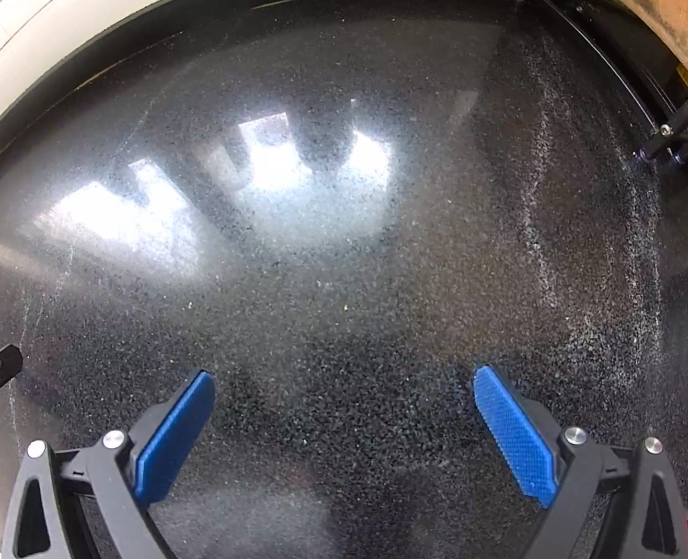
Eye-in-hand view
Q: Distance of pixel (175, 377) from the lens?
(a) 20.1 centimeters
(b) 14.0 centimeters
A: (b)
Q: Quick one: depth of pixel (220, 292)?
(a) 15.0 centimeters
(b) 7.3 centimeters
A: (a)
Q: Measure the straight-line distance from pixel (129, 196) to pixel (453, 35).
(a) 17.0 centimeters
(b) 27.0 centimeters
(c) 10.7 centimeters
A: (b)
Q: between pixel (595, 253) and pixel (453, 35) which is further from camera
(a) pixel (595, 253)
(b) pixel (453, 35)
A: (b)
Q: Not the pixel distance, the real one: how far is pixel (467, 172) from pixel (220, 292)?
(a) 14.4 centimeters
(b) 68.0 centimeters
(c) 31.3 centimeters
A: (a)
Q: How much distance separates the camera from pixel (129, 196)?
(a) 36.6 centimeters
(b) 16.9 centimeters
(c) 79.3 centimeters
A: (b)
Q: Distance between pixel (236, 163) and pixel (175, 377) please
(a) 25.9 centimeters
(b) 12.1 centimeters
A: (b)
